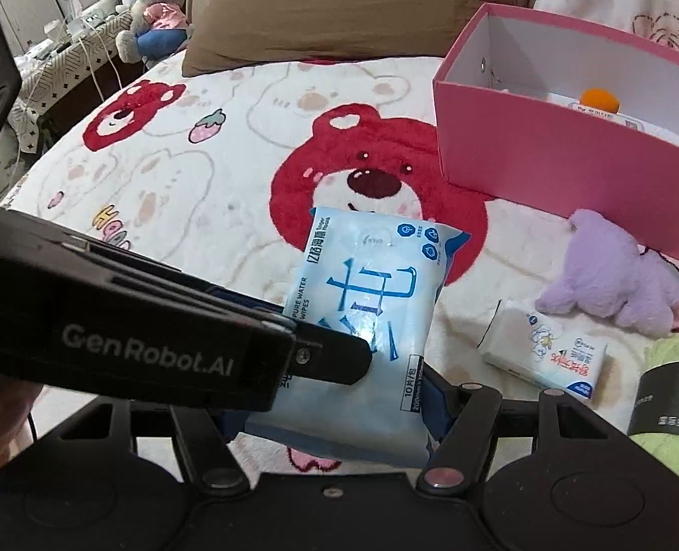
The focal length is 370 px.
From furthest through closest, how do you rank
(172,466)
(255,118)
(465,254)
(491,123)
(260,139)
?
(255,118)
(260,139)
(465,254)
(491,123)
(172,466)

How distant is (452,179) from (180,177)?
32.5 cm

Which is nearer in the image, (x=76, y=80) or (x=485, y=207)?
(x=485, y=207)

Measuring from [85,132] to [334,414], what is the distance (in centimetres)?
79.8

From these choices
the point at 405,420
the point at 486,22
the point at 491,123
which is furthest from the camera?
the point at 486,22

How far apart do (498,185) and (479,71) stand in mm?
161

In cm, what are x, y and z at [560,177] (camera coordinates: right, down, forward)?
(17.1, -7.7, 24.7)

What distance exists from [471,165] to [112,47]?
1.321 metres

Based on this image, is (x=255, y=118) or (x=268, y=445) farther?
(x=255, y=118)

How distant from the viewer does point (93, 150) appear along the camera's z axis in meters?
0.548

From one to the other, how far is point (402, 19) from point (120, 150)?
48.3 centimetres

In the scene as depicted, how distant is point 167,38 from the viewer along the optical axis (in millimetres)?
924

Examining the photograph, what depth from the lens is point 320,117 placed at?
43.2cm

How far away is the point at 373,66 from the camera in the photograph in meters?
0.469

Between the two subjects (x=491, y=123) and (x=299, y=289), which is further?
(x=491, y=123)

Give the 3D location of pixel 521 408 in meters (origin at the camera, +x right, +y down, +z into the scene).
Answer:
(0.047, 0.034, 0.083)

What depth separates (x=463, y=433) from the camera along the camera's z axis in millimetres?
70

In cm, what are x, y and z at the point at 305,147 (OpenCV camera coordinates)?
(-3.8, -14.4, 40.2)

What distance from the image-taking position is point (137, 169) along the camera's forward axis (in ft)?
1.558

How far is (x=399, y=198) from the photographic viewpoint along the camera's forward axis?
0.325 metres

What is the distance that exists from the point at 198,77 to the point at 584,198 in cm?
68.7

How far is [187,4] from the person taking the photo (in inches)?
35.19

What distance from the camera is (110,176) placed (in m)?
0.480
